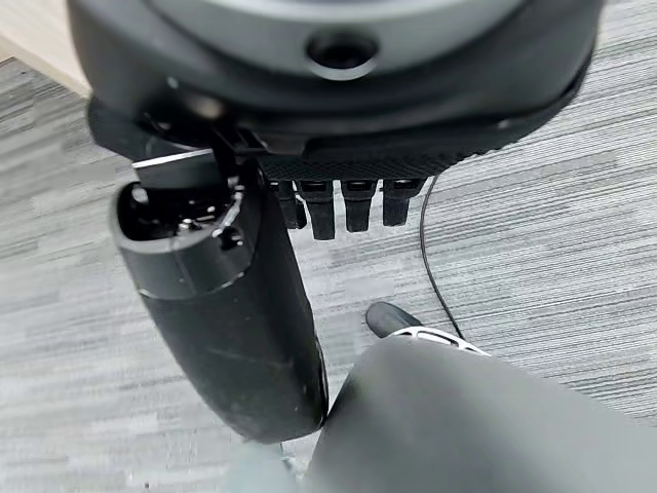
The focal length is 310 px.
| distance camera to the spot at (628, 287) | 22 inches. |
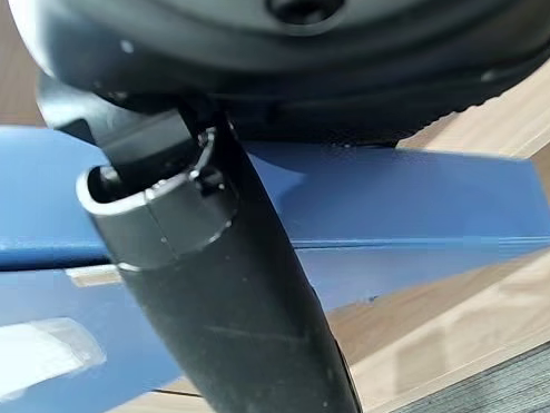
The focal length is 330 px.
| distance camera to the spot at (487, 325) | 18 inches. |
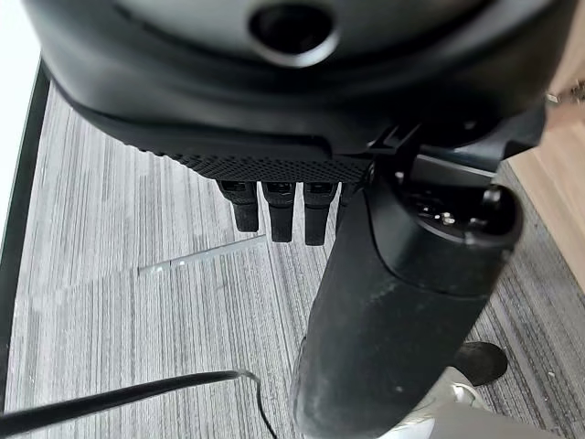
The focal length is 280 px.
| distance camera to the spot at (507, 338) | 16 inches. |
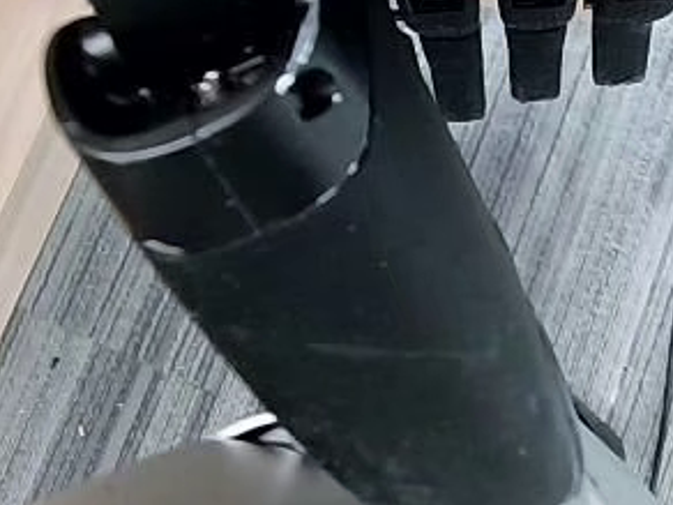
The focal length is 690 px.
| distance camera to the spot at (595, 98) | 21 inches. |
